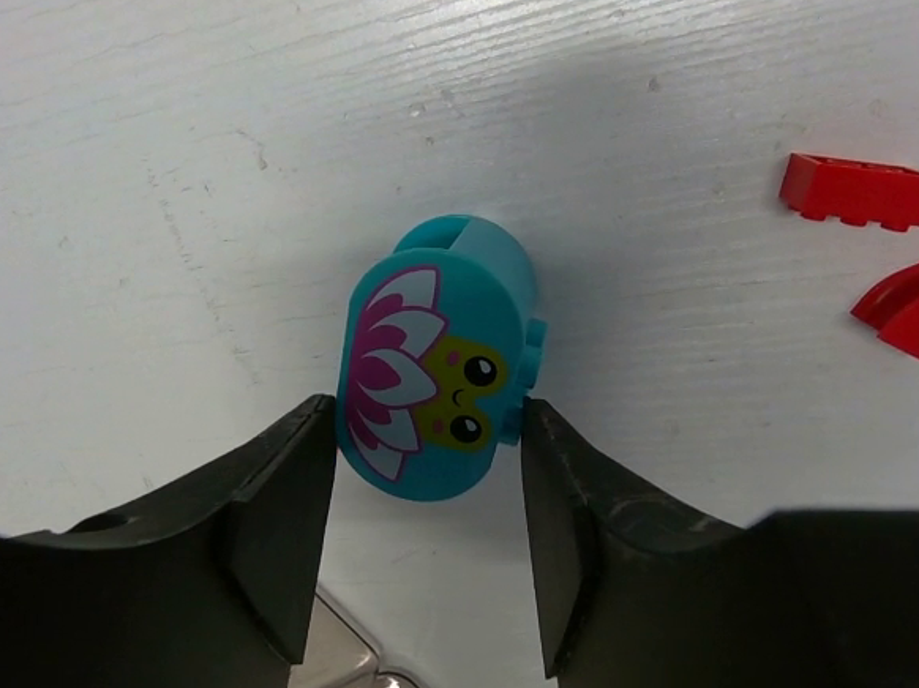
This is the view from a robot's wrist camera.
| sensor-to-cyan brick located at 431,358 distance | 133 mm |
